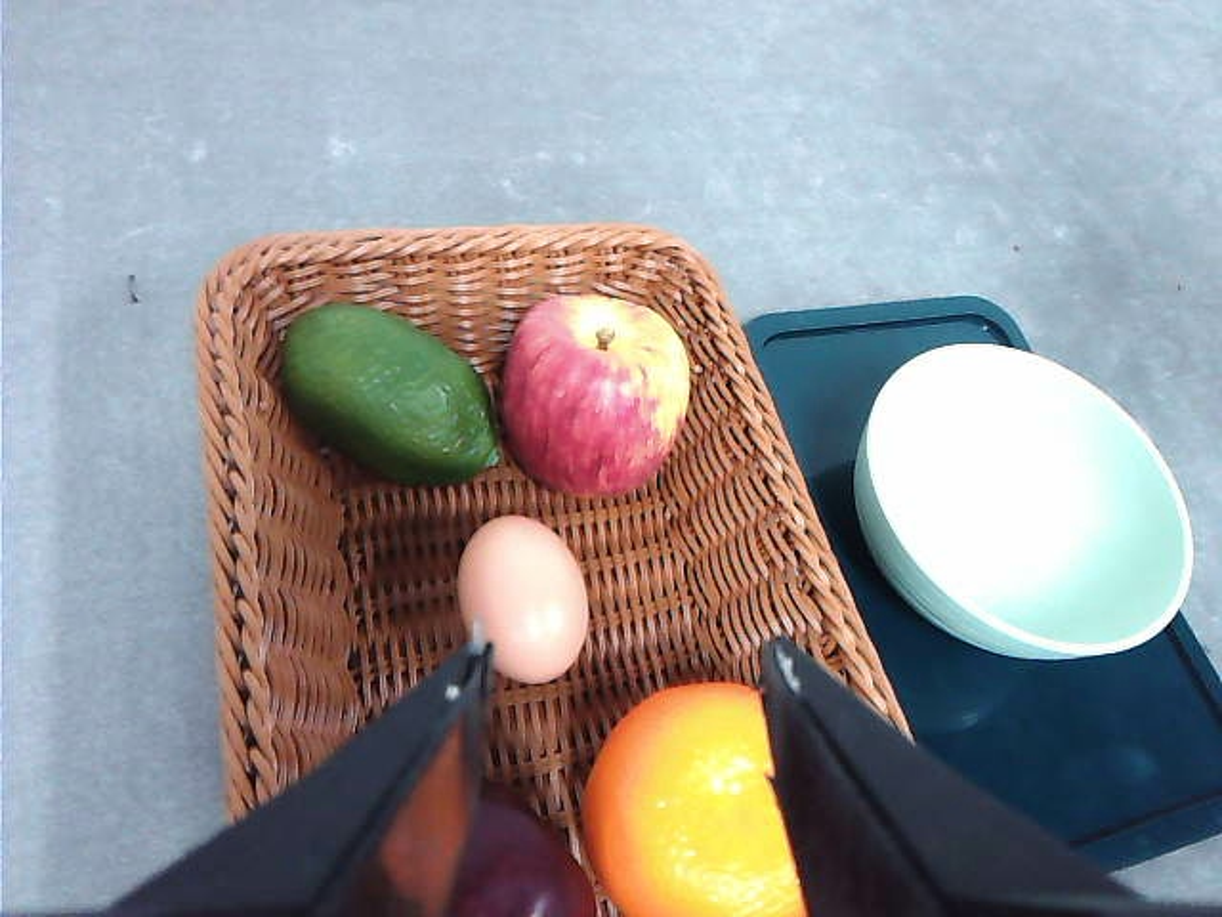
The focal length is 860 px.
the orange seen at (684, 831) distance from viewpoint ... 0.24 m
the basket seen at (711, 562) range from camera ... 0.34 m
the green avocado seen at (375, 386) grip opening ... 0.05 m
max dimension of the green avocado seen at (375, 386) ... 0.09 m
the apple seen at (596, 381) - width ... 0.07 m
